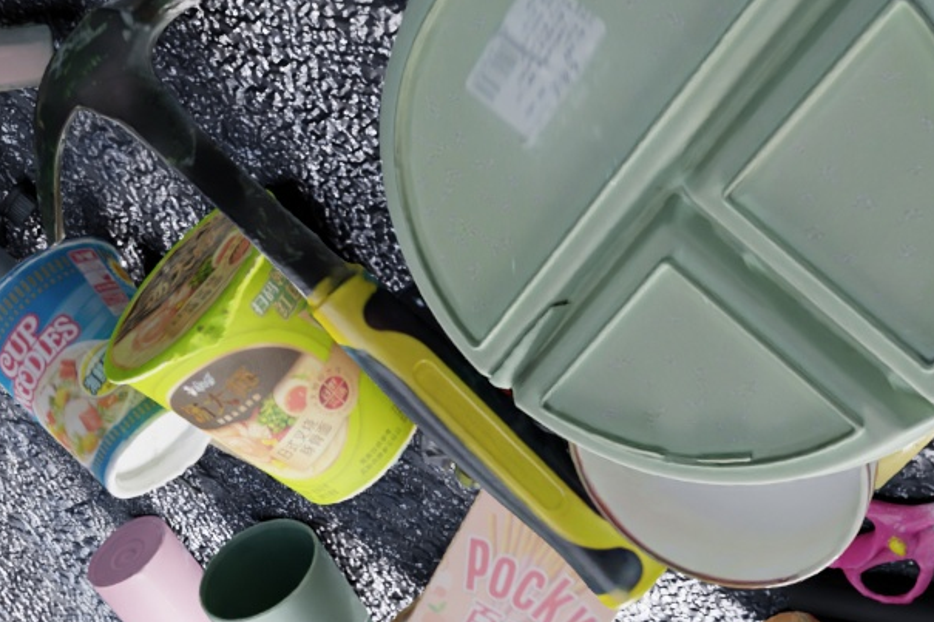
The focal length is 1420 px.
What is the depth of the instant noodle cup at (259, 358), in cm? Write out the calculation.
Edge pixels: (146, 276), (362, 492)
Actual span ≈ 14.2 cm
Span in the image = √((362 - 146)² + (492 - 276)²) = 305 px
Depth = focal length × actual span / span in the image = 1420 × 14.2 / 305 = 66.1 cm
